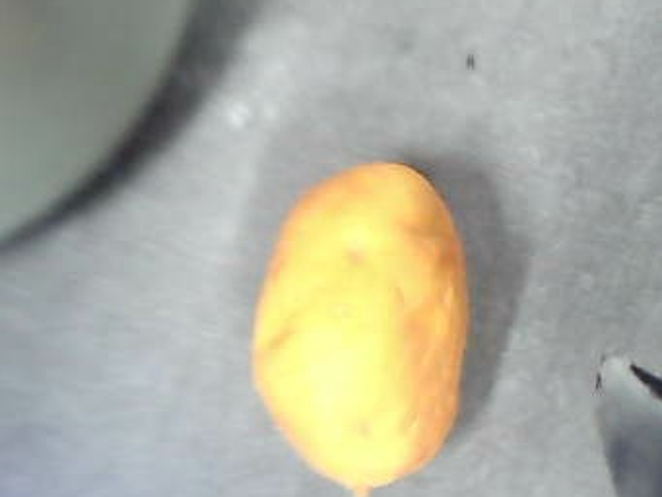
Gripper needs to go left or right to reach the potato at (x=362, y=323)?
right
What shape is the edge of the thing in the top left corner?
Its edge is a smooth, rounded curve.
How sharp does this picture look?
Soft and slightly blurry
Distance from the jaw tips to the potato at (x=362, y=323) along the approach axis?
about 9.3 centimeters
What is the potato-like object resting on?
It is resting on a grey surface.
